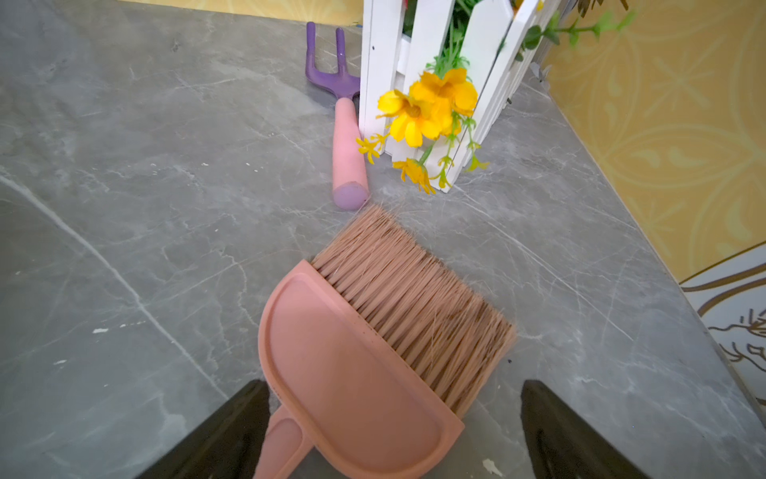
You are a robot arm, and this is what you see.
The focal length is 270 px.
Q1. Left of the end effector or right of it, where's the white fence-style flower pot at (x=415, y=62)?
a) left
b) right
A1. b

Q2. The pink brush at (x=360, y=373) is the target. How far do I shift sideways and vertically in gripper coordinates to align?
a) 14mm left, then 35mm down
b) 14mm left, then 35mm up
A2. a

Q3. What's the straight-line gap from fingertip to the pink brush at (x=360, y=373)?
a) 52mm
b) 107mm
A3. a

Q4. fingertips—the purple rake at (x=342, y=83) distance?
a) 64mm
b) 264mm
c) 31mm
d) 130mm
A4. b

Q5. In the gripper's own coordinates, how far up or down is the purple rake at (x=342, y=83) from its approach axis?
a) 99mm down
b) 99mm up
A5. b

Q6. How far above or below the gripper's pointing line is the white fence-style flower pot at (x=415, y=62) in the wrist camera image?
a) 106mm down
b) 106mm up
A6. b

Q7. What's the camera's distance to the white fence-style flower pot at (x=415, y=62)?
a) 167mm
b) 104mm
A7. a

